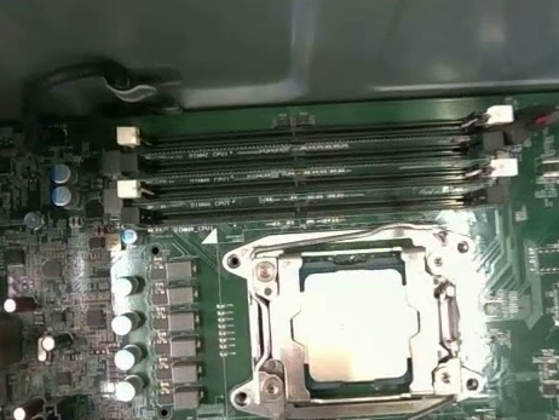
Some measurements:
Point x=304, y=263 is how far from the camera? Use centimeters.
19.0 cm
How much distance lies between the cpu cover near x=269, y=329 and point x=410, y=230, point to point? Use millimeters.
70 mm
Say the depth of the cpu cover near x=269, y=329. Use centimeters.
18.9 cm
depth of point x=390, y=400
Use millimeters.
187 mm
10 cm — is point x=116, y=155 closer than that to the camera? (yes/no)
no
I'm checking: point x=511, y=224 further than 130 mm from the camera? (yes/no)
yes
